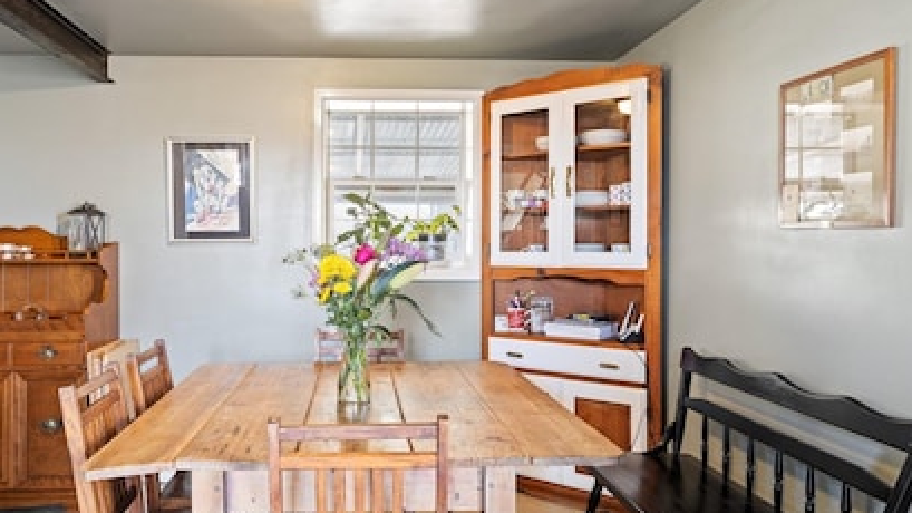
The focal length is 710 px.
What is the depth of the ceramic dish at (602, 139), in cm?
360.7
